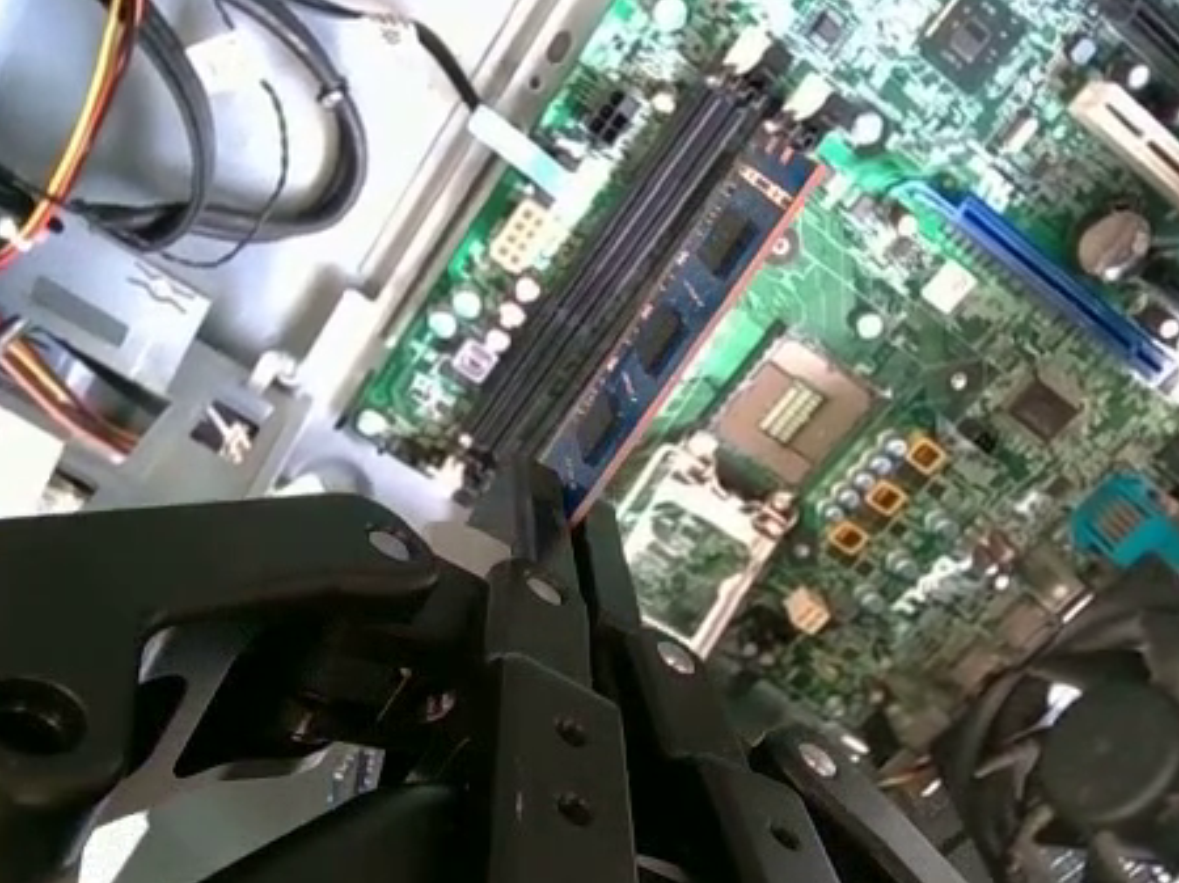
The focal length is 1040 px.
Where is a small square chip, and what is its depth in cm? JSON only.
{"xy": [973, 32], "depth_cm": 28.0}
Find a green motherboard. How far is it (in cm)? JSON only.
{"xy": [910, 446], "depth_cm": 33.9}
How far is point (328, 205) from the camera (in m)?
0.315
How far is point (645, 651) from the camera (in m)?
0.122
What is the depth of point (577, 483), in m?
0.156
